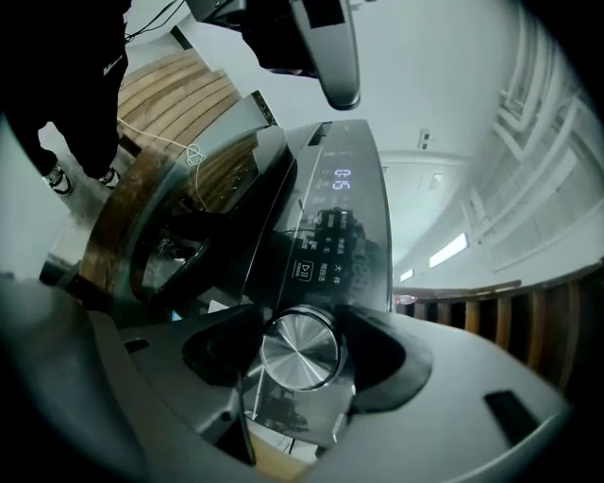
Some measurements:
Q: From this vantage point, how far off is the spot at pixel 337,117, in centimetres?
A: 101.6 centimetres.
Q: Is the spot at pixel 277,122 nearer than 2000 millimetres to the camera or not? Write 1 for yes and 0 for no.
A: 1
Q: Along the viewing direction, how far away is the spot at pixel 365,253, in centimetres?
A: 11.9 centimetres.
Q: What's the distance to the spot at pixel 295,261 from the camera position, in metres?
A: 0.130 metres.
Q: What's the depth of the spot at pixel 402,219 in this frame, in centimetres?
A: 211.2 centimetres.
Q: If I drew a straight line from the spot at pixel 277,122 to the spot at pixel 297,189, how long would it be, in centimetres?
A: 146.1 centimetres.
